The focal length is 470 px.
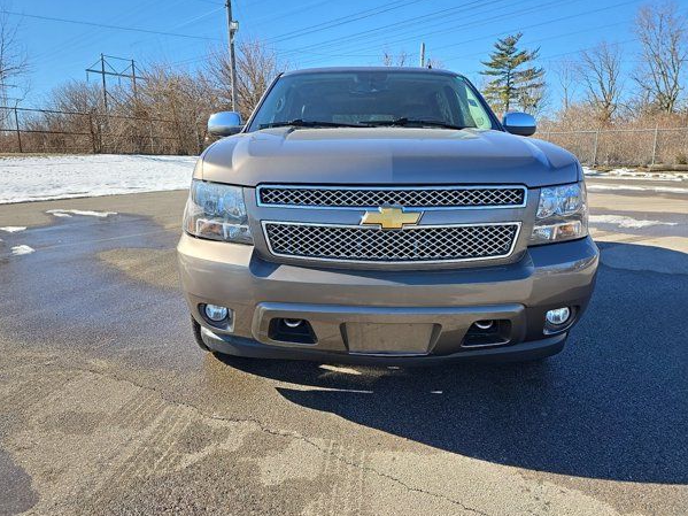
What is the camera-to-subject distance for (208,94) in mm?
30396

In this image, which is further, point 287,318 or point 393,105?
point 393,105

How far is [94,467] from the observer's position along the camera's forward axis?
1.93 m

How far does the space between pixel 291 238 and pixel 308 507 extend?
105 centimetres

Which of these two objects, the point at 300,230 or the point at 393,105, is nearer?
the point at 300,230

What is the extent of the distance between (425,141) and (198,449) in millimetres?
1757

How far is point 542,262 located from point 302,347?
1.10 meters

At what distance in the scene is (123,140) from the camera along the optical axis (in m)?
26.4

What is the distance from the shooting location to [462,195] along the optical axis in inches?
79.1

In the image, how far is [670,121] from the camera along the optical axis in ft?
89.6

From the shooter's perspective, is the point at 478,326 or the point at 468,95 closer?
the point at 478,326

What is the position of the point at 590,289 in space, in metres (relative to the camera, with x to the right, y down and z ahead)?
(1.13, 0.14, 2.16)

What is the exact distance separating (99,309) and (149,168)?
55.6ft

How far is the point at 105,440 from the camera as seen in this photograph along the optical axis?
2094 mm

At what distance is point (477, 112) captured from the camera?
3384mm

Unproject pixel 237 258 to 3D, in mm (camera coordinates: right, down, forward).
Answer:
(-460, -1, 2024)

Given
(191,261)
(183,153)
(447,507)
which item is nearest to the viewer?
(447,507)

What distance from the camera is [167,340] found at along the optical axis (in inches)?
123

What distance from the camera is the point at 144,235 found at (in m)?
6.68

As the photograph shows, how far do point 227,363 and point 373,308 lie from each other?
1.17 meters

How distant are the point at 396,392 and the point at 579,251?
1.15 meters

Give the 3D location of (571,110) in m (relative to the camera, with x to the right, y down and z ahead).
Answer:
(19.03, -12.31, 39.47)

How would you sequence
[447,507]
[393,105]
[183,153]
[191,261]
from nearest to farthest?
[447,507] → [191,261] → [393,105] → [183,153]
